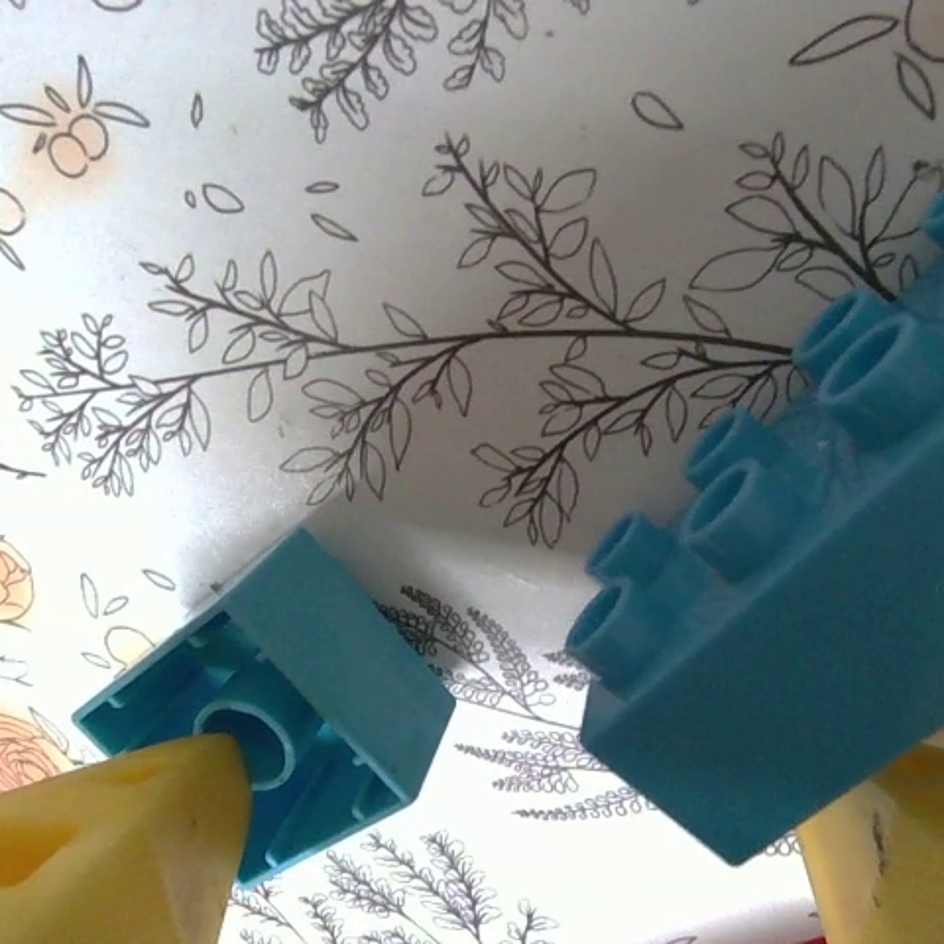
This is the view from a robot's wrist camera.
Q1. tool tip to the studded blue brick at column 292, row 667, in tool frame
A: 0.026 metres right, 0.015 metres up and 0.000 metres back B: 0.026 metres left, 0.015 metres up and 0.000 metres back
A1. B

